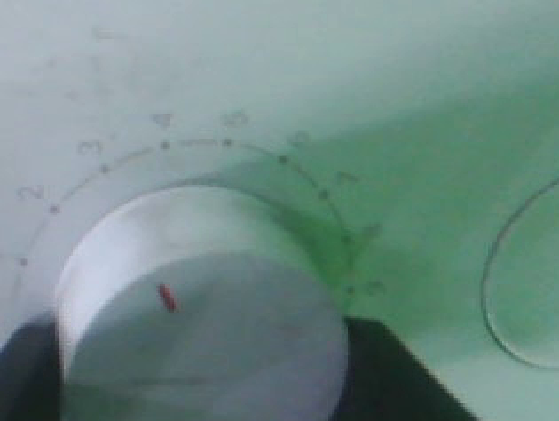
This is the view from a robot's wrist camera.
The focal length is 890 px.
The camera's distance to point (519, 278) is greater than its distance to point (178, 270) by 3.7 cm.
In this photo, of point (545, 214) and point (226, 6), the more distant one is point (545, 214).
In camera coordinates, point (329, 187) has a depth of 12.2 cm.
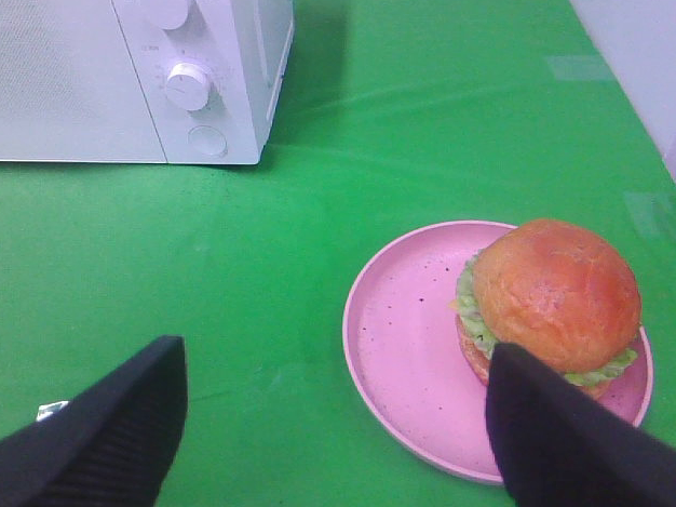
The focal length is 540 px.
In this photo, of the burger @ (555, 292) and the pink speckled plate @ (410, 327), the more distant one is the pink speckled plate.
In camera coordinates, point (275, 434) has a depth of 37.3 cm.
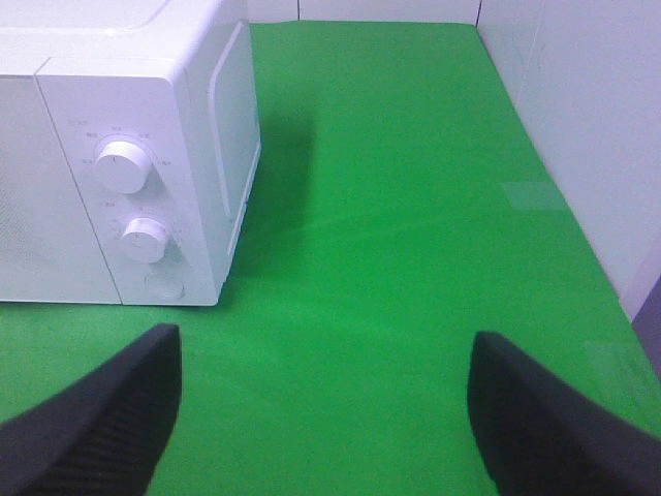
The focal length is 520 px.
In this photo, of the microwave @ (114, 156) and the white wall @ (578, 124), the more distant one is the white wall.
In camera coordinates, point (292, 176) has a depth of 68.7 cm.
